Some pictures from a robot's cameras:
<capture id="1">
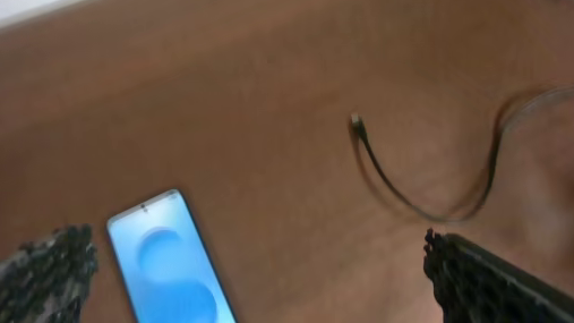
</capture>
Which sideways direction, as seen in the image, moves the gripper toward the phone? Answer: left
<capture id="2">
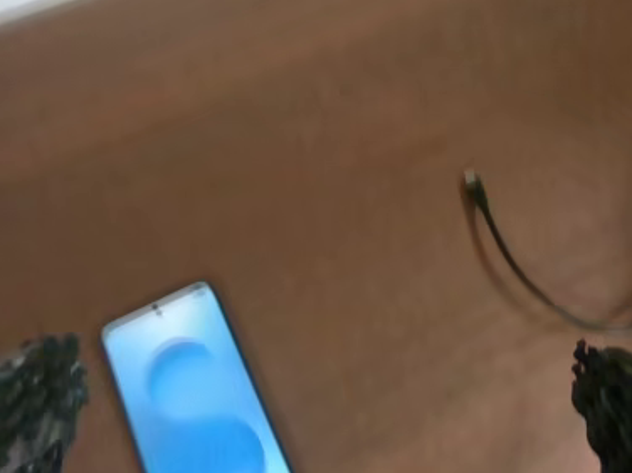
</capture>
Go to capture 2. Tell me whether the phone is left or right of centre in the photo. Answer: left
